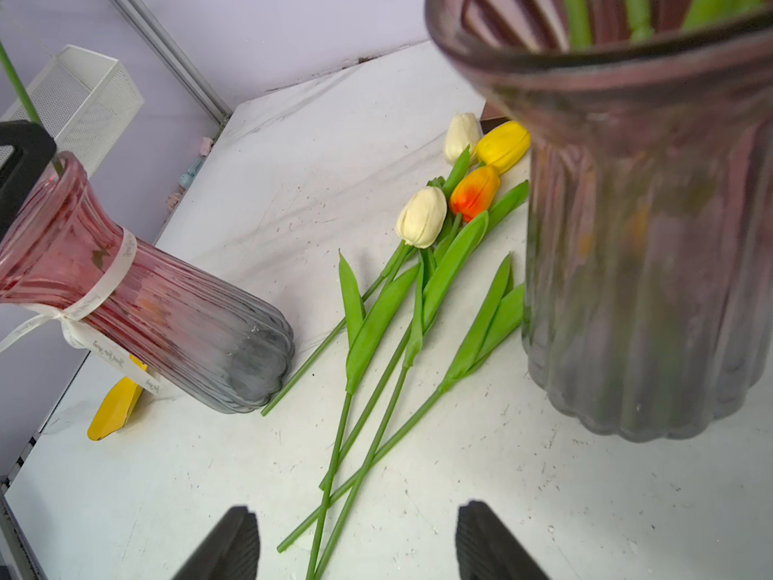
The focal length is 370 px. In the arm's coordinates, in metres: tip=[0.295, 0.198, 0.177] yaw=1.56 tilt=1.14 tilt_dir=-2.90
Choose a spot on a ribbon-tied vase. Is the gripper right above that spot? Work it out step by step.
Ribbon-tied vase: at (150, 309)
Spot straight below the gripper: (494, 563)
Offset right in the image ≈ -0.177 m
Offset up in the image ≈ 0.138 m
Image right, in the arm's axes = (cos(yaw), sin(yaw)) = (cos(1.56), sin(1.56)) = (0.011, 1.000)
Image up, in the arm's axes = (-sin(yaw), cos(yaw)) = (-1.000, 0.011)
Move = offset right * image right + offset up * image up = -0.177 * (0.011, 1.000) + 0.138 * (-1.000, 0.011) = (-0.140, -0.175) m
New position = tip + move = (0.295, 0.198) + (-0.140, -0.175) = (0.155, 0.023) m
Length of the move = sqrt((-0.140)^2 + (-0.175)^2) = 0.224 m
Lined up (within 0.02 m)? 0.224 >= 0.02, so no
